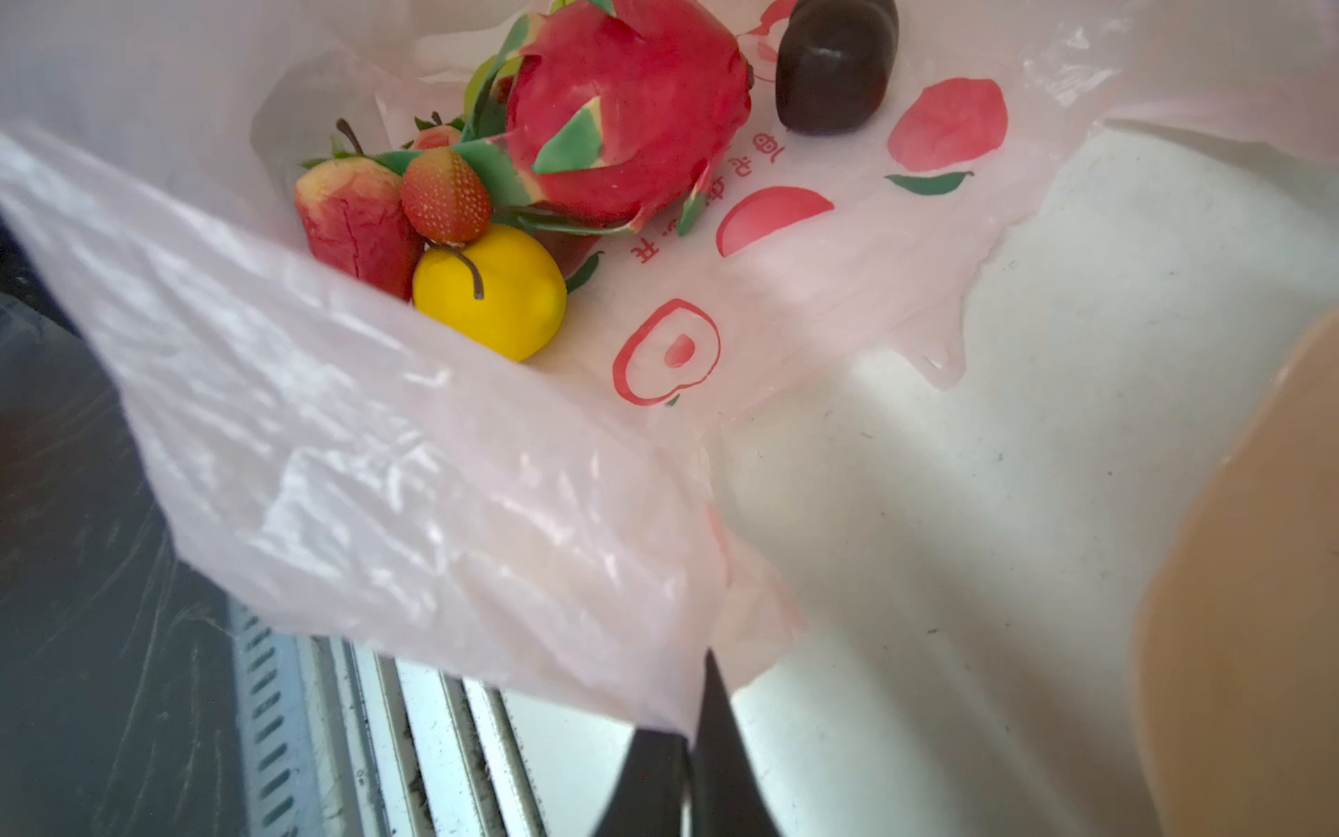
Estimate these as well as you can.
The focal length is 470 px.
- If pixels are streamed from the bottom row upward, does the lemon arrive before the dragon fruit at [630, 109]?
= yes
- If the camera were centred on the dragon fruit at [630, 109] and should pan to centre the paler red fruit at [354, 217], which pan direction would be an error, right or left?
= right
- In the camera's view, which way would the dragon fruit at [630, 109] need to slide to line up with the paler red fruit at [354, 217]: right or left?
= left
